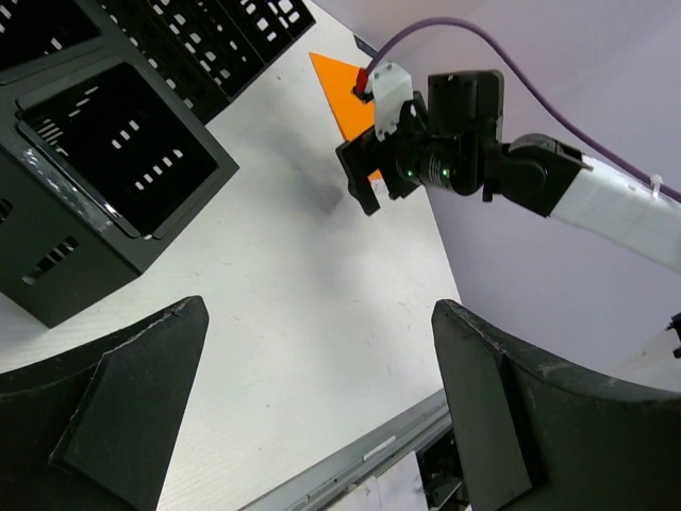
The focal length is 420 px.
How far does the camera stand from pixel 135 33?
337 mm

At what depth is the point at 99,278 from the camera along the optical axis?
21.6 centimetres

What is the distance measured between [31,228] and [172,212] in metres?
0.07

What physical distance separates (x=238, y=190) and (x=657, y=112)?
71.3 cm

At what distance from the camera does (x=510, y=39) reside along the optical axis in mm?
833

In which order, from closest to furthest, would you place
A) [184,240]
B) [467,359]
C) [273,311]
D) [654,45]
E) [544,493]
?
1. [544,493]
2. [467,359]
3. [184,240]
4. [273,311]
5. [654,45]

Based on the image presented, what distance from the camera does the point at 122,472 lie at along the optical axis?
0.309 feet

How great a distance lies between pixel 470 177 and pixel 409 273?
29.3 cm

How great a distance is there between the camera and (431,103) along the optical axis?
1.351ft

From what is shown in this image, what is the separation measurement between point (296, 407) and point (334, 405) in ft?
0.19

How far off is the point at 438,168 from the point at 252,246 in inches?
8.27

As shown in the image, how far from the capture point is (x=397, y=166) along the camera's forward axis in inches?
19.28

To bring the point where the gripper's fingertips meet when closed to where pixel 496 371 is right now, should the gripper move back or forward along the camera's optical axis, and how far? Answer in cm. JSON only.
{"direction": "back", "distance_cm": 5.9}

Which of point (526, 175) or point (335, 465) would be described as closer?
point (526, 175)

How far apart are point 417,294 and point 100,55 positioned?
56.7cm

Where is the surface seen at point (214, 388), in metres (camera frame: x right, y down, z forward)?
(-0.101, 0.110, 0.356)

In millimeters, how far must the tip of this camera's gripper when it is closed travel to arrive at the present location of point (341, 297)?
383

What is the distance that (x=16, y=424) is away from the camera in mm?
63

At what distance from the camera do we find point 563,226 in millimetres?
775

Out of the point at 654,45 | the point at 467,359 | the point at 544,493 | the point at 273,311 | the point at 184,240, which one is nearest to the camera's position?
the point at 544,493

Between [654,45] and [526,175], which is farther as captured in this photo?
[654,45]

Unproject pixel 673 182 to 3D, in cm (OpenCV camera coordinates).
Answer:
(56.3, -12.7, 68.3)

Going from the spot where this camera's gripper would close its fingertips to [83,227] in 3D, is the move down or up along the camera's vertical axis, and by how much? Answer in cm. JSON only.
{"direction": "up", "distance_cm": 3.2}

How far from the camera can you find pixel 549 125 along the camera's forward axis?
791 millimetres

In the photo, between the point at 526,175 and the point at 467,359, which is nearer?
the point at 467,359

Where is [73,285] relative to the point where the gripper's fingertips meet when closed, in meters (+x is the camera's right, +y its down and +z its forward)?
(-0.138, -0.002, 0.080)

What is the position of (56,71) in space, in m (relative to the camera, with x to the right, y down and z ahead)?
(-0.133, -0.091, 0.199)
